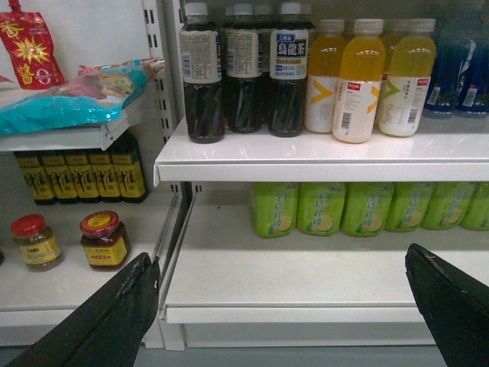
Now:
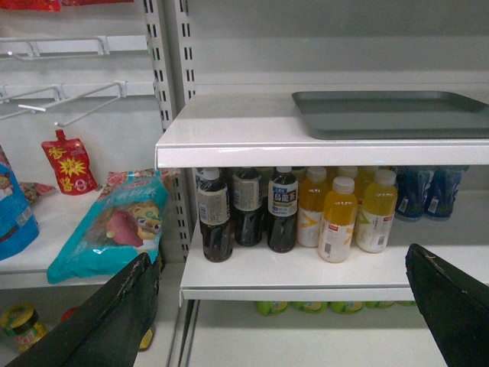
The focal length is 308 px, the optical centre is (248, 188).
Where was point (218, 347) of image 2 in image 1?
[207, 268]
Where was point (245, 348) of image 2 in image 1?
[240, 269]
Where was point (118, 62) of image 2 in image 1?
out of view
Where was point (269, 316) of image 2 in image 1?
[269, 239]
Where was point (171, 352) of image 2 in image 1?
hidden
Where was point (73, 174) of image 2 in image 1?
[33, 61]
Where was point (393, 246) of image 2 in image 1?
[424, 134]
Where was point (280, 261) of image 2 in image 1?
[284, 143]
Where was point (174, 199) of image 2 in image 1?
[158, 106]
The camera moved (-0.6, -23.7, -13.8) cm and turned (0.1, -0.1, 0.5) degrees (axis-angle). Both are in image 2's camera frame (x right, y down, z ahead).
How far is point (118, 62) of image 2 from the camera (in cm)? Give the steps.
Same point in image 1: out of view, so can't triangulate
Estimated depth ~ 73.4 cm
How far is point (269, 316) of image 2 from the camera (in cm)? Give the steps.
Same point in image 1: (269, 239)
Lens distortion: small
Corrected for the turn = (269, 239) rotated by (-0.1, 0.1, -0.5) degrees = (270, 239)
Shift in y = 239 - 316 = -77 px
Pixels from centre = 239 - 188 = 51 px
Depth = (focal length * move down - pixels from centre * move ahead) / shift = (308 * (-23.7) - 51 * (-13.8)) / (-77) = (-7299.6 - (-703.8)) / (-77) = -6595.8 / (-77) = 85.7 cm
